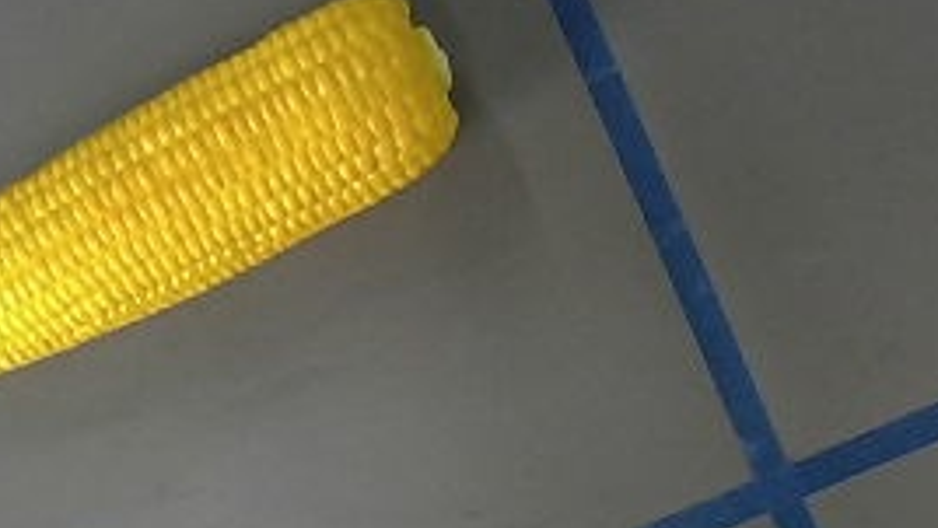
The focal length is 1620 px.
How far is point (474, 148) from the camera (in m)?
0.438
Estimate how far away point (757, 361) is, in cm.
43.6
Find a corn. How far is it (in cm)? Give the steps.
Location: (288, 138)
Edge pixels: (89, 138), (174, 303)
Apparent size = √((174 - 89)² + (303 - 138)²) = 186 px
Physical size ≈ 4.6 cm
Distance from the camera = focal length × physical size / apparent size = 1620 × 4.6 / 186 = 40.1 cm
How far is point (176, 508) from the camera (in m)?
0.448
